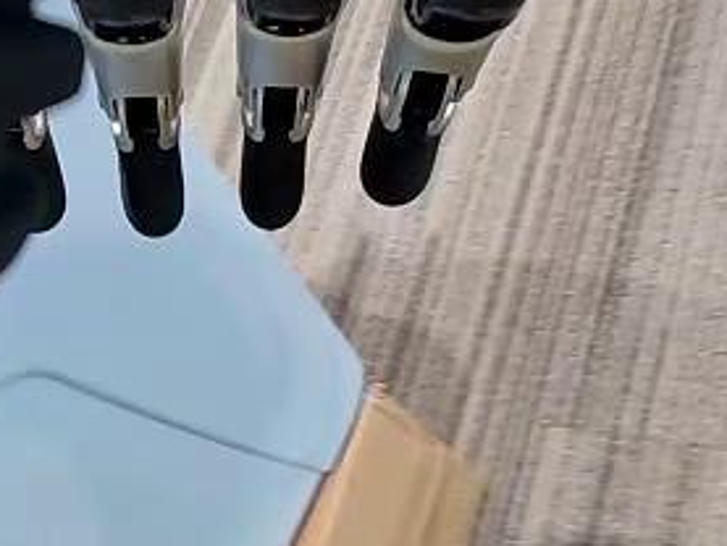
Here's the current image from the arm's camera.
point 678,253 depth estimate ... 61.5 cm
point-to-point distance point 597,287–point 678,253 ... 5.5 cm
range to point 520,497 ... 57.5 cm
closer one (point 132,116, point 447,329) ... point 132,116
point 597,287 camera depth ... 62.6 cm
